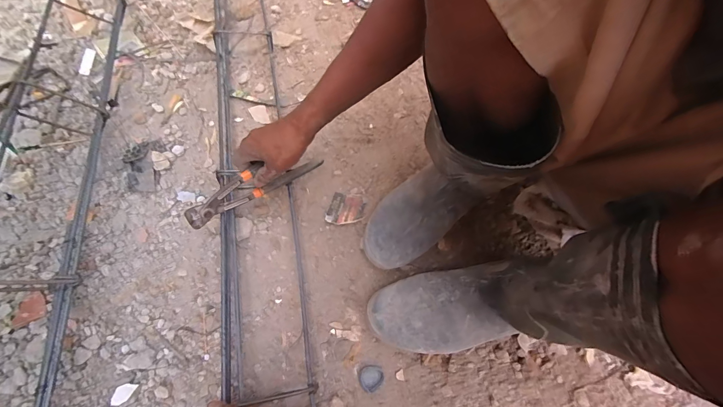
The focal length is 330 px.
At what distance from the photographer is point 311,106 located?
416 mm

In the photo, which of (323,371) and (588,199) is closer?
(588,199)

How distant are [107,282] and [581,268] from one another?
591mm

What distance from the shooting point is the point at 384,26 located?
1.223ft

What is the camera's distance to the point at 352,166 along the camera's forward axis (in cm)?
61.3

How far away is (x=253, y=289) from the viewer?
503mm

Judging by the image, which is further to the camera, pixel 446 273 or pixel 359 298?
pixel 359 298

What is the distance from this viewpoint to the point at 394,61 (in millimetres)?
401

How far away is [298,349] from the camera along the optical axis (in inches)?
18.49

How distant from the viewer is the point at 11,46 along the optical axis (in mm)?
670

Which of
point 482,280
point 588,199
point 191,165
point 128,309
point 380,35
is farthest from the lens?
point 191,165

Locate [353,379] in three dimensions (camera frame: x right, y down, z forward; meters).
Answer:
(-0.011, 0.245, 0.459)

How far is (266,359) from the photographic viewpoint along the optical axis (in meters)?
0.460

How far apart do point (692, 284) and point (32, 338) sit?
0.677m

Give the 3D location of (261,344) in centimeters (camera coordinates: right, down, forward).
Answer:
(-14.3, 20.1, 46.9)

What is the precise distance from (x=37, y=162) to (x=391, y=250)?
24.05 inches

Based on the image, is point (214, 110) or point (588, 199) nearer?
point (588, 199)

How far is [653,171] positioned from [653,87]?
2.32 inches

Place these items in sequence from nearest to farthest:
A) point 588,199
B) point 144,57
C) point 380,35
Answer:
1. point 588,199
2. point 380,35
3. point 144,57

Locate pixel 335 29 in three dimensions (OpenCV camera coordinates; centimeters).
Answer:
(-6.0, -40.9, 77.6)

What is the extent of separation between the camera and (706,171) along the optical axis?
19.2 centimetres

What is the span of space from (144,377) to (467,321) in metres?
0.437

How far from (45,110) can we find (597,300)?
87.7cm
